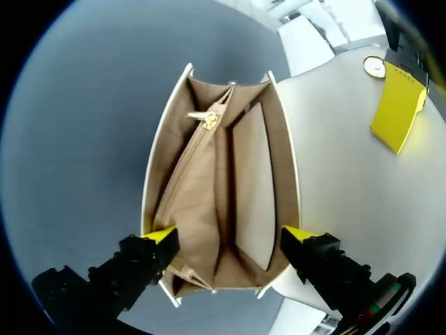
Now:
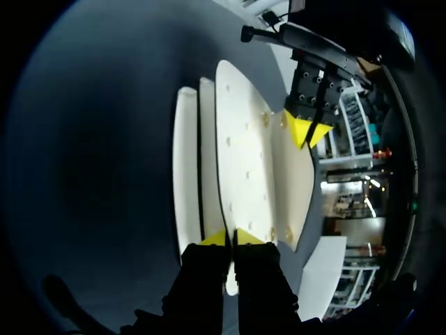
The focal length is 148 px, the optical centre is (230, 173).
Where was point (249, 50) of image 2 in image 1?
[247, 46]
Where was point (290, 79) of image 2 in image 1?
[299, 77]
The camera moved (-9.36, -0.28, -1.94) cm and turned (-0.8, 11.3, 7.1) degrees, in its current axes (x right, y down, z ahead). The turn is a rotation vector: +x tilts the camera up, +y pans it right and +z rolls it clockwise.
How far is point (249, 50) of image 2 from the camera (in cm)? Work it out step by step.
Match in image 1: (247, 46)
Lens distortion: too large to triangulate
Depth ~ 26.9 cm
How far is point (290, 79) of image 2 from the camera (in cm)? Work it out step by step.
Match in image 1: (299, 77)
Lens distortion: too large to triangulate
Depth ~ 36.9 cm
